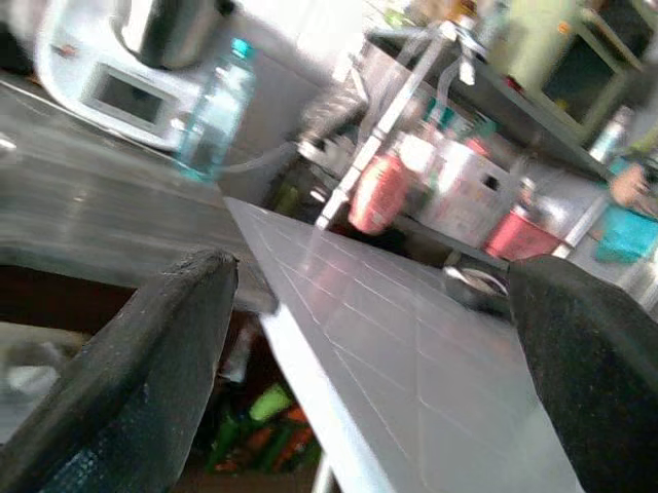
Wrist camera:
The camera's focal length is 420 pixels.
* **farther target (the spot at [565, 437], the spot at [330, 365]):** The spot at [330, 365]
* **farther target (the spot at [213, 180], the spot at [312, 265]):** The spot at [213, 180]
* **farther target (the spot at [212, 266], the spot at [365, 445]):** The spot at [365, 445]
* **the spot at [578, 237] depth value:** 114.4cm
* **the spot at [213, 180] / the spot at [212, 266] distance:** 67.3cm
